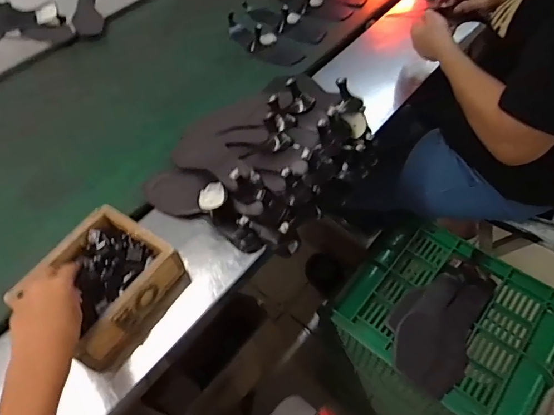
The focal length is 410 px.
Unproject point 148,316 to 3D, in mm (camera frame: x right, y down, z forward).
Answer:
(-180, 153, 572)

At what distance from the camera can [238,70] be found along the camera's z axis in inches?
35.73

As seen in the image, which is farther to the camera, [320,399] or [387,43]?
[320,399]

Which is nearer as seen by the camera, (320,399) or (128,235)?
(128,235)

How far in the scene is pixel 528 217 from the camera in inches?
33.02

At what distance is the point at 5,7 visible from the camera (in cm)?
102.9

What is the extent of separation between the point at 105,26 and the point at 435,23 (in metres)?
0.799

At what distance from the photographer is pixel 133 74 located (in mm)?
896

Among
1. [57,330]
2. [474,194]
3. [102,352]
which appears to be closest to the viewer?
[57,330]

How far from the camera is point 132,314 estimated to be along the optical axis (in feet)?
1.750

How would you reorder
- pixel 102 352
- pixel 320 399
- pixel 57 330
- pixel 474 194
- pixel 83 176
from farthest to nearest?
pixel 320 399 → pixel 474 194 → pixel 83 176 → pixel 102 352 → pixel 57 330

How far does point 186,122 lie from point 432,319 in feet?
1.892

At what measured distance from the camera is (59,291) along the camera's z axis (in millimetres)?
456

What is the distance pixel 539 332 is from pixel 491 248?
0.317 meters

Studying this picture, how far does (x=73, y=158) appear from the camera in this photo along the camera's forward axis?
0.751 meters

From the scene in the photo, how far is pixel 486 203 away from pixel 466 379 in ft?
1.126

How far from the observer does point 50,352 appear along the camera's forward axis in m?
0.404

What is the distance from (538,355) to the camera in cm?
76.0

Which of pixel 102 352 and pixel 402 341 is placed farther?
pixel 402 341

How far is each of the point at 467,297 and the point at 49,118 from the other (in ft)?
2.868

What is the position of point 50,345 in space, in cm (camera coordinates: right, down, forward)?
(-22.7, 13.8, 40.8)

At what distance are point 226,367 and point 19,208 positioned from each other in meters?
0.610

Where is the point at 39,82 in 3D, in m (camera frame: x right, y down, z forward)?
(-0.510, -0.269, 0.870)
